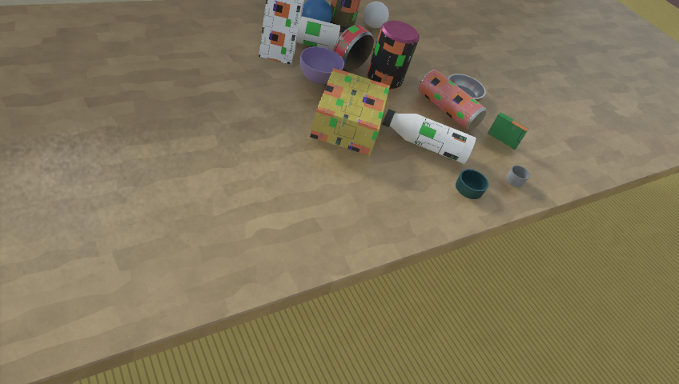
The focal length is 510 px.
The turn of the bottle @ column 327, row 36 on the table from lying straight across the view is 3 degrees.
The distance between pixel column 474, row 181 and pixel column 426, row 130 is 4.7 inches.
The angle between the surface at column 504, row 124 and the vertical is 1 degree.
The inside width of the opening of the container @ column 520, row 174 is 1.2 inches.
